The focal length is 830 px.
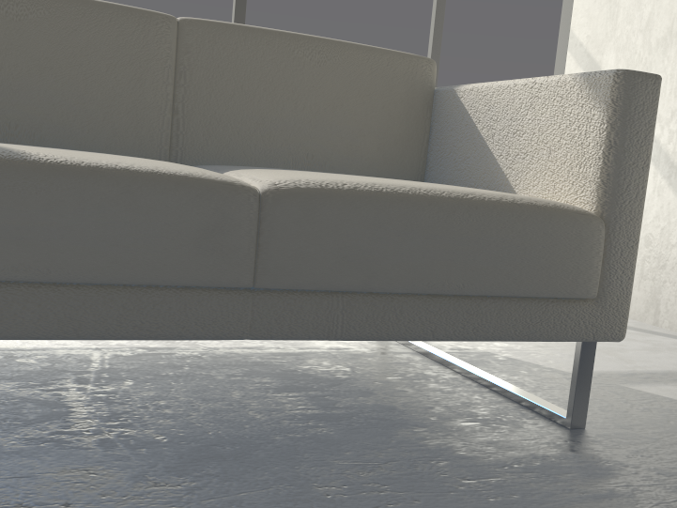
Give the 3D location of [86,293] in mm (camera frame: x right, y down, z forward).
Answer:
(-307, 49, 1028)

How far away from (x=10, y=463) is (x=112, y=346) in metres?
0.65

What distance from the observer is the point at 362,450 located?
1175mm

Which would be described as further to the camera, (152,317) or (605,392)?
(605,392)

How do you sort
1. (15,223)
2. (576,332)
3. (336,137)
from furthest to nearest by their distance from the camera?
(336,137) → (576,332) → (15,223)

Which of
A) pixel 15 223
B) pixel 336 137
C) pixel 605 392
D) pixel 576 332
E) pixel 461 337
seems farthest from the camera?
pixel 336 137

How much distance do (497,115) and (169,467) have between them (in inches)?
36.6

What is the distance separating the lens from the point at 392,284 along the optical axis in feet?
3.83

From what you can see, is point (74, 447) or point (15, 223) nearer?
point (15, 223)

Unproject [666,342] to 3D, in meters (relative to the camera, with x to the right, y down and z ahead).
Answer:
(0.92, 0.25, 2.29)

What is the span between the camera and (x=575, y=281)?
1.29 metres

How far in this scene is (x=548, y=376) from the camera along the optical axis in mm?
1746

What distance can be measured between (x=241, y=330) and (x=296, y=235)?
0.15 m

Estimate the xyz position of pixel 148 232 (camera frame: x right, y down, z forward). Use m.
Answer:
(-0.23, -0.03, 1.03)

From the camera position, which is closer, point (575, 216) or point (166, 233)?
point (166, 233)

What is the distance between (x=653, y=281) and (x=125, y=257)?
78.9 inches

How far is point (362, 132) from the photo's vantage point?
69.9 inches

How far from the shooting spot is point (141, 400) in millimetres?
1320

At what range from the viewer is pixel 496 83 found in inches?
63.9

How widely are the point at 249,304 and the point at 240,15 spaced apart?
2.74 metres

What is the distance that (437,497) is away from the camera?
1.02 metres

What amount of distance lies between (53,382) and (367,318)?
56 centimetres

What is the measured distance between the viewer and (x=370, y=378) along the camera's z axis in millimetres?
1587
